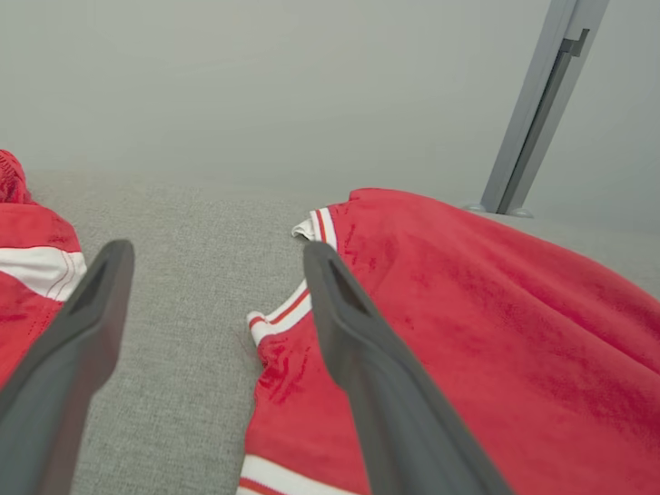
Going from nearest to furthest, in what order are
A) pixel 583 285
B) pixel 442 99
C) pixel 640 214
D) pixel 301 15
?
1. pixel 583 285
2. pixel 301 15
3. pixel 442 99
4. pixel 640 214

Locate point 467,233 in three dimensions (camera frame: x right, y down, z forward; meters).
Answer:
(0.091, -0.010, 0.330)

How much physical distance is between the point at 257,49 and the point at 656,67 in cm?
52.6

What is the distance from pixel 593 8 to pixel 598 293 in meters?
0.486

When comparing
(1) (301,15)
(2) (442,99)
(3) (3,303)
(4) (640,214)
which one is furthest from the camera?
(4) (640,214)

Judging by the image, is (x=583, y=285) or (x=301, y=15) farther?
(x=301, y=15)

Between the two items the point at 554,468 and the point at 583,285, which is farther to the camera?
the point at 583,285

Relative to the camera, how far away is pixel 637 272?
1.230ft

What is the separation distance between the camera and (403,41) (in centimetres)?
62.7

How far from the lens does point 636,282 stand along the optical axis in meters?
0.361

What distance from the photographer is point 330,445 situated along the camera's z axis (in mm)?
189

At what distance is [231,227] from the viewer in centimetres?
34.5

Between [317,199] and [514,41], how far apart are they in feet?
1.323

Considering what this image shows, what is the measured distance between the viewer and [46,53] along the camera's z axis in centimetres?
61.9

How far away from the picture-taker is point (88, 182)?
1.279ft

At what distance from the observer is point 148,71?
0.641 metres

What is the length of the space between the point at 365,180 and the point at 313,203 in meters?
0.340

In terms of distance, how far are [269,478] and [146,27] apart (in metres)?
0.649

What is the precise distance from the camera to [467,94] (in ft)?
2.184

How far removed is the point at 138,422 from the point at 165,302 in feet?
0.264

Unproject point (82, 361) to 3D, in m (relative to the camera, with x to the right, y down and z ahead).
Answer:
(-0.041, 0.019, 0.068)

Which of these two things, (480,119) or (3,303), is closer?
(3,303)

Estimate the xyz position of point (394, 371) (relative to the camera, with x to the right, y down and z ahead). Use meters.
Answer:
(0.010, 0.020, 0.076)
